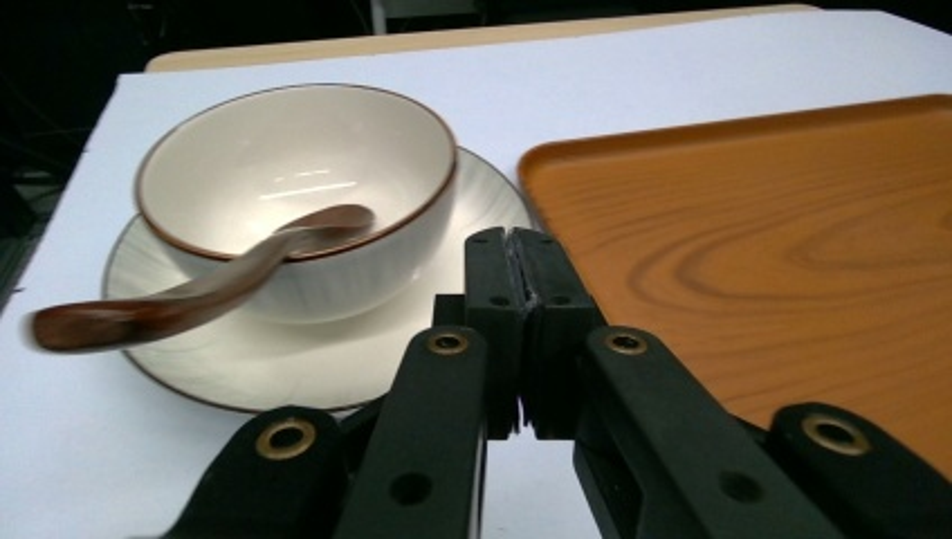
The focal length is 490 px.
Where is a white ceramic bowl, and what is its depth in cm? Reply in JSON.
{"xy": [295, 151], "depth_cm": 22.1}
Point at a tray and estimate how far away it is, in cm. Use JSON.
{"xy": [751, 230], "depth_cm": 27.0}
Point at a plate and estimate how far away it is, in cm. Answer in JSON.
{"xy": [250, 364], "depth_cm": 18.7}
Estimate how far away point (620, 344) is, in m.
0.076
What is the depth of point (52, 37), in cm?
113.2
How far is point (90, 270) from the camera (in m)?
0.232
